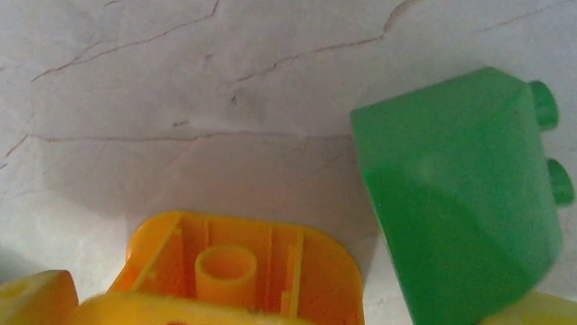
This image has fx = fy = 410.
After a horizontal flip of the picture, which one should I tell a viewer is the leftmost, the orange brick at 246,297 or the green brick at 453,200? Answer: The green brick.
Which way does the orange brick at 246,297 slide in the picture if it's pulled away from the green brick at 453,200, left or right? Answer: Left.
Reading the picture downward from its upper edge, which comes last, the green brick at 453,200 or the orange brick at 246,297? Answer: The orange brick.
